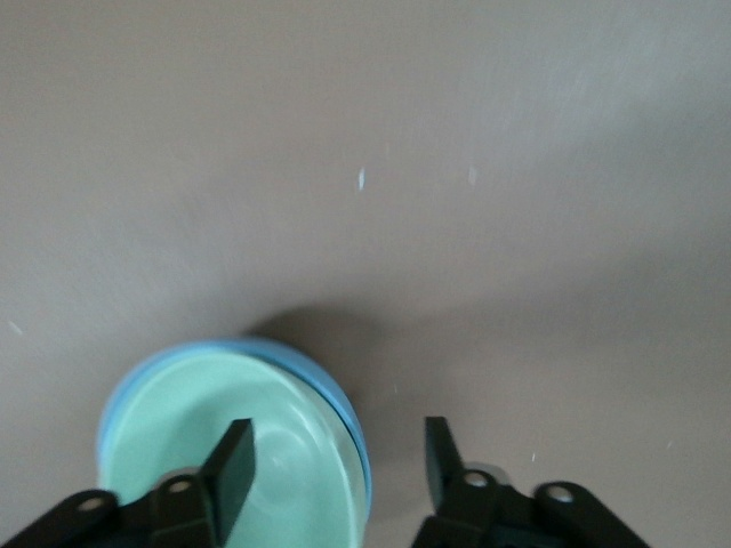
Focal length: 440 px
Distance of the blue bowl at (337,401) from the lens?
about 193 millimeters
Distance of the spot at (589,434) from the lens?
about 234 millimeters
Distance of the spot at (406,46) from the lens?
about 219 millimeters
